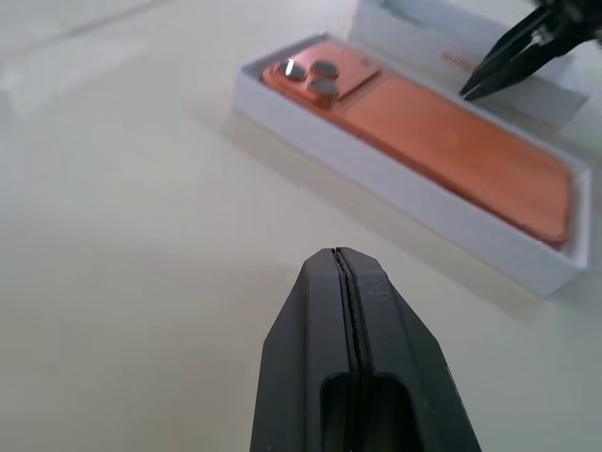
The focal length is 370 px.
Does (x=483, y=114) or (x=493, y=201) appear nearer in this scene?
(x=493, y=201)

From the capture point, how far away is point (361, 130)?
0.17 metres

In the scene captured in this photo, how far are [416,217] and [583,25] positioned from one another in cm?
18.0

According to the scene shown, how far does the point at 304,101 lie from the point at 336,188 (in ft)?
0.15

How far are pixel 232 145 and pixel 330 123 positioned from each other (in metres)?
0.05

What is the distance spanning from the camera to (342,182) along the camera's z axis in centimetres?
17.9

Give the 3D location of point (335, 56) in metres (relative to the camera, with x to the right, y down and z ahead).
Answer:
(0.019, -0.100, 0.215)

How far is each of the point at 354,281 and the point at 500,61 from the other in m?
0.24

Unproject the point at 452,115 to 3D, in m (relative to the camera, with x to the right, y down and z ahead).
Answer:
(0.084, -0.063, 0.207)

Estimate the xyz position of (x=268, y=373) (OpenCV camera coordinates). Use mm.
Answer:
(-6, 24, 61)

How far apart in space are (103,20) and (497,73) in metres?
0.26

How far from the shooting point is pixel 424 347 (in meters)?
0.06

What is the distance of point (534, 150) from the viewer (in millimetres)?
203

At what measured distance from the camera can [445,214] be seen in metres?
0.16

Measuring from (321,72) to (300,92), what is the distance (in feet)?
0.08

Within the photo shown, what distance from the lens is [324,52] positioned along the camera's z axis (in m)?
0.21

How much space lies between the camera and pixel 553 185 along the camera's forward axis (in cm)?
18.1

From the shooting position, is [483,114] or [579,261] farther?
[483,114]

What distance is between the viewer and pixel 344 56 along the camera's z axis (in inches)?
8.60

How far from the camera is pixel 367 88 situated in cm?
20.2
